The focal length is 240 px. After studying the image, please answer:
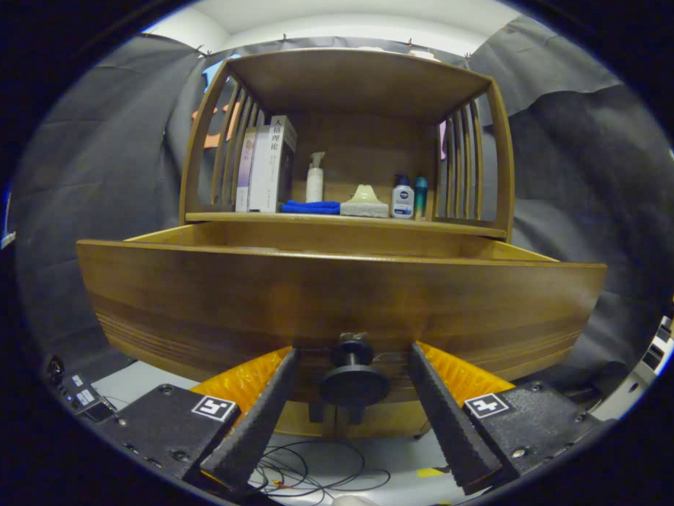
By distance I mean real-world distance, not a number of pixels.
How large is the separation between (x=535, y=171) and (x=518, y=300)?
0.959 m

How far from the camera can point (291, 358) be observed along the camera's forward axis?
0.417 feet

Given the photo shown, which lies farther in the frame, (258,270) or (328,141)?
(328,141)

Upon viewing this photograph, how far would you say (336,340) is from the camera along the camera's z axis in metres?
0.143

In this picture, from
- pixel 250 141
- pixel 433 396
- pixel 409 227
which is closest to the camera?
pixel 433 396

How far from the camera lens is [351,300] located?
135 mm

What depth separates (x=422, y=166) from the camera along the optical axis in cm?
63.3

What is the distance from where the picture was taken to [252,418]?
2.49 inches

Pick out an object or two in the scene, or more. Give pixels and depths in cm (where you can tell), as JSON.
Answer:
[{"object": "top shelf", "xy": [353, 77]}, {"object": "wooden drawer", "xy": [339, 296], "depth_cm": 13.5}, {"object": "blue cloth", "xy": [312, 206], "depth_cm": 52.5}, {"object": "pump bottle", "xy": [315, 178], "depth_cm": 61.4}, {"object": "sponge", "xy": [365, 203]}, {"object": "wooden countertop", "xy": [222, 216], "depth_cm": 32.6}]

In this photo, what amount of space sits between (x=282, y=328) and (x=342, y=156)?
627 millimetres

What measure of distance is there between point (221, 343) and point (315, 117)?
0.725 metres

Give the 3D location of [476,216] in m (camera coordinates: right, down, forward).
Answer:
(0.286, -0.087, 0.419)

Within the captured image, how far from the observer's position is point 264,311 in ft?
0.455

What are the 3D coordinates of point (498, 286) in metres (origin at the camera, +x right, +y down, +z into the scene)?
(0.110, 0.026, 0.131)

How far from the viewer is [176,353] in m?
0.153

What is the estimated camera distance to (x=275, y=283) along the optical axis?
134 millimetres

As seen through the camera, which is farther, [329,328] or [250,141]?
[250,141]

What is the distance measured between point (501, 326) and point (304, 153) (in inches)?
26.76
